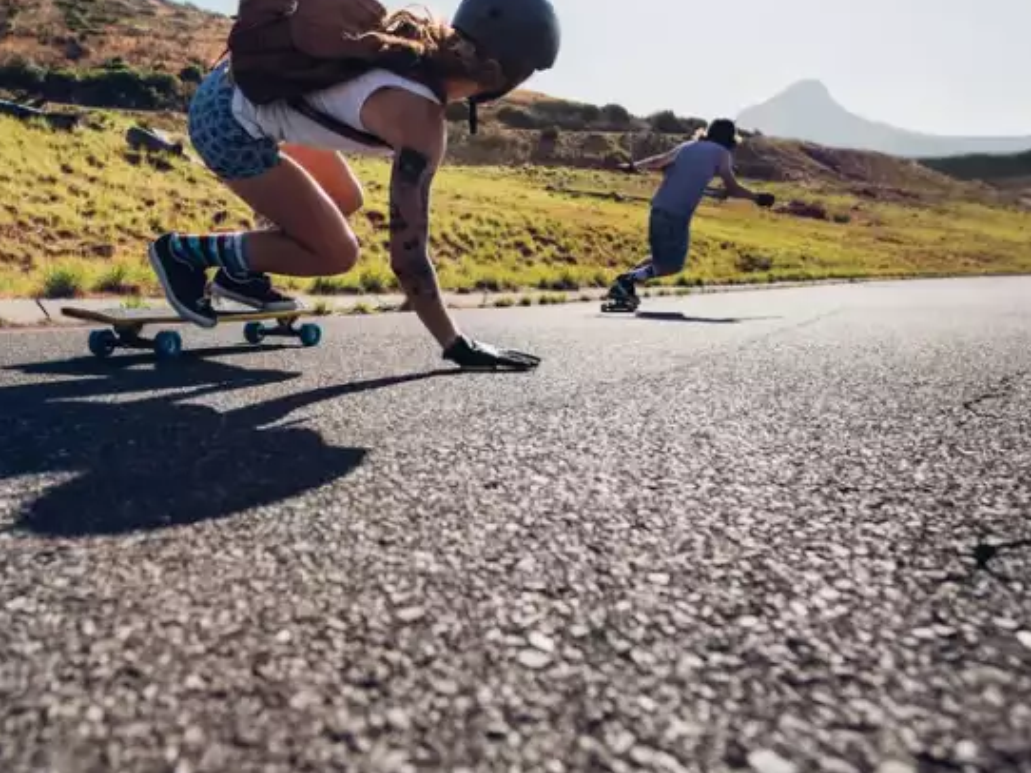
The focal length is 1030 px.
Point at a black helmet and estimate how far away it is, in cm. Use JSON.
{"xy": [508, 27], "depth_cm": 245.3}
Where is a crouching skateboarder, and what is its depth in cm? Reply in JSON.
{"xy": [330, 109], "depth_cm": 242.0}
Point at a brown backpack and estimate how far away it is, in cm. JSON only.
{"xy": [312, 39], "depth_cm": 232.6}
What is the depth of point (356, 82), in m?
2.379
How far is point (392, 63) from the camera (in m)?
2.391
